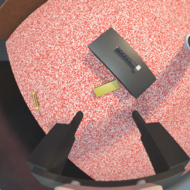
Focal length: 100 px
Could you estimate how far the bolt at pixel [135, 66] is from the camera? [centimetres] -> Roughly 22.0 centimetres.
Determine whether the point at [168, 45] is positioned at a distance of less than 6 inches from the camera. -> Nope
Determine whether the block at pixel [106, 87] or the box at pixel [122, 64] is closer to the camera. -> The nearer one is the box.
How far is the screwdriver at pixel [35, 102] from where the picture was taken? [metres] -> Around 0.342 metres.
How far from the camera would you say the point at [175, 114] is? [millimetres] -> 315 millimetres, roughly.
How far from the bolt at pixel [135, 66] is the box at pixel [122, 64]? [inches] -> It's about 1.4 inches.
